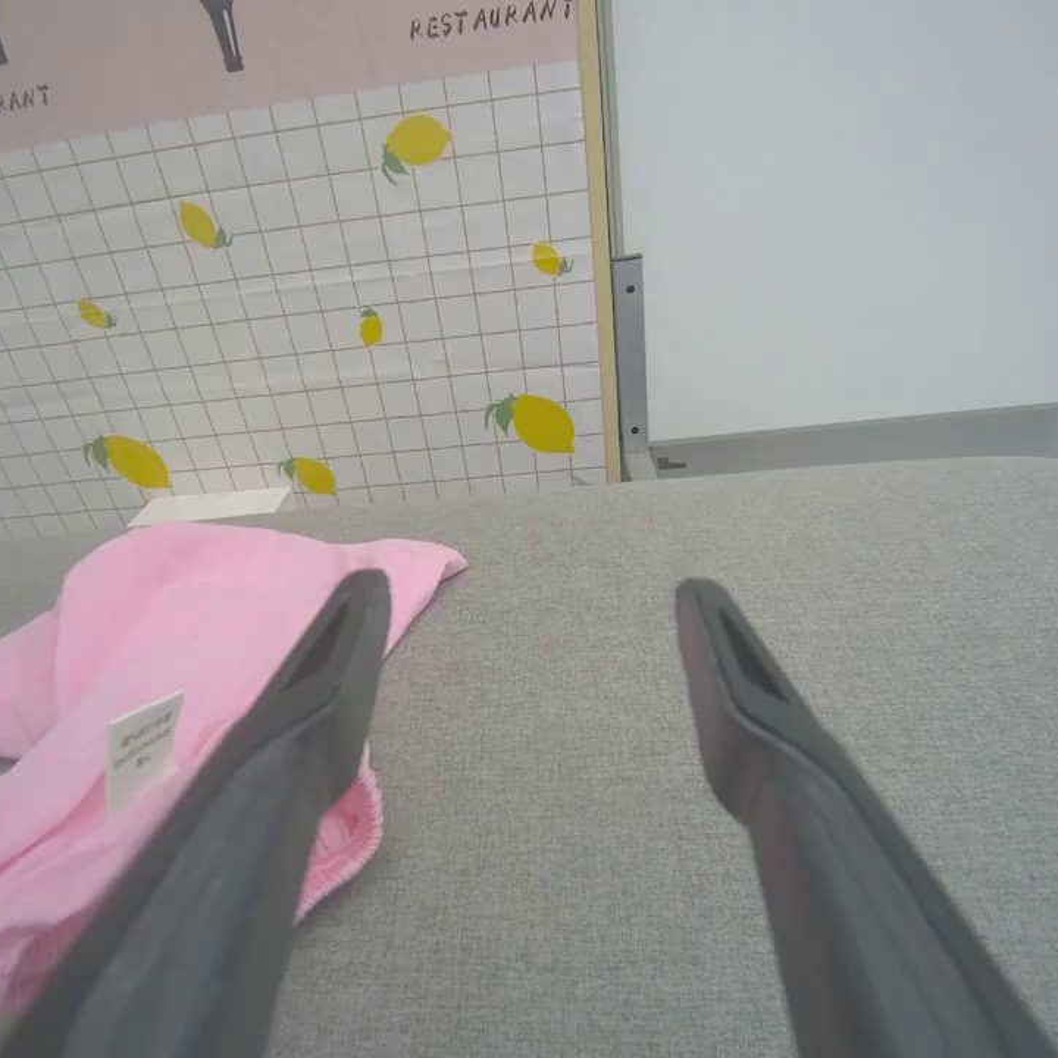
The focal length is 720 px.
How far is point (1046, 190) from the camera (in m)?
0.955
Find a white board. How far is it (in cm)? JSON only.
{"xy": [997, 203], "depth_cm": 96.8}
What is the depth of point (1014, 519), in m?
0.394
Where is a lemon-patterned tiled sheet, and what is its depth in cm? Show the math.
Location: (246, 299)
Endpoints: (112, 133), (153, 493)
Size in pixels = sqrt((153 - 112)**2 + (493 - 133)**2) = 362 px
Physical size ~ 47.7 cm
Distance from the camera = focal length * physical size / size in pixels = 720 * 47.7 / 362 = 94.9 cm
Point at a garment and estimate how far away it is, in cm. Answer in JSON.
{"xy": [181, 614], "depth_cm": 31.7}
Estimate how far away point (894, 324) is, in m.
1.060
